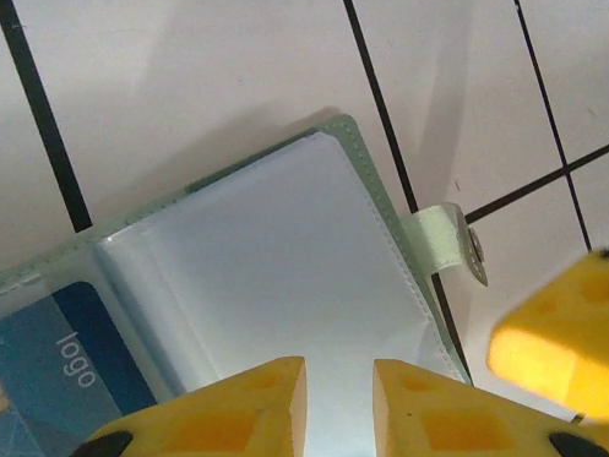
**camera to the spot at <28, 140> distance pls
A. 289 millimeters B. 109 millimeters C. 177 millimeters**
B

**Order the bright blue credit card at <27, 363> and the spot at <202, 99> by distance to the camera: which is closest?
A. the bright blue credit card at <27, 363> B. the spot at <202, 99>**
A

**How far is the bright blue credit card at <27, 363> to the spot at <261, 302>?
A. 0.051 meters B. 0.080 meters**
A

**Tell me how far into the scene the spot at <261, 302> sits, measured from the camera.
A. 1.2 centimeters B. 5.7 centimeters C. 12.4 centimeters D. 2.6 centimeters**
C

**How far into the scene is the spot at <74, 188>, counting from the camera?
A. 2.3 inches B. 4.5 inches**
B

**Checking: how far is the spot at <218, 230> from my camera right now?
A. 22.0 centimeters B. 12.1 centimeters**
B

